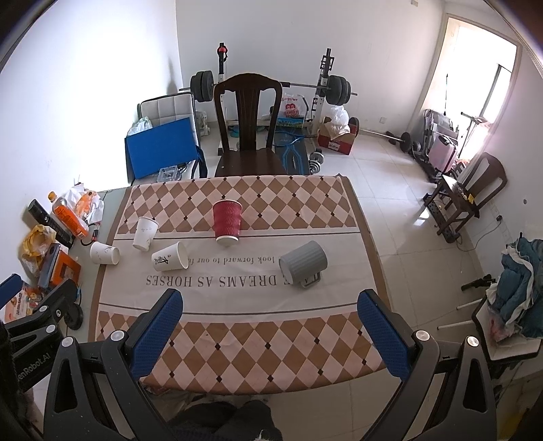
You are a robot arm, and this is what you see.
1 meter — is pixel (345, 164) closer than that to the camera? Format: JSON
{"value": false}
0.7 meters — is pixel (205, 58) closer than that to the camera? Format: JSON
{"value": false}
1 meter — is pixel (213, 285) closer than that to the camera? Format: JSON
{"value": true}
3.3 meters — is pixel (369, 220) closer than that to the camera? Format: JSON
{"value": true}
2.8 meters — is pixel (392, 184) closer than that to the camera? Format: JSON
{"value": true}
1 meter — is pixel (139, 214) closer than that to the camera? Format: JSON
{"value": true}
